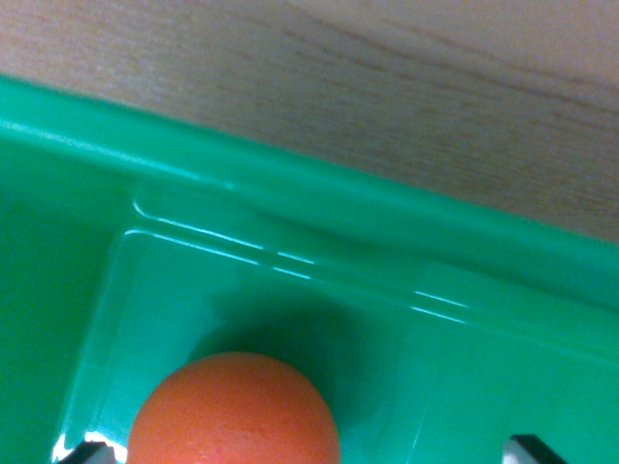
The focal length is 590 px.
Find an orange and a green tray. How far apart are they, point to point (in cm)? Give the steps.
Orange: pixel (233, 408), depth ≈ 18.3 cm
Green tray: pixel (452, 326), depth ≈ 24.3 cm
Difference in the image plane ≈ 8.3 cm
Depth difference = 24.3 - 18.3 = 6.0 cm
Distance = √(difference in the image plane² + depth difference²) = √(8.3² + 6.0²) = 10.2 cm
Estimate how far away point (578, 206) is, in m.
0.244
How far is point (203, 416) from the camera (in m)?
0.182
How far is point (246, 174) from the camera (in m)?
0.115
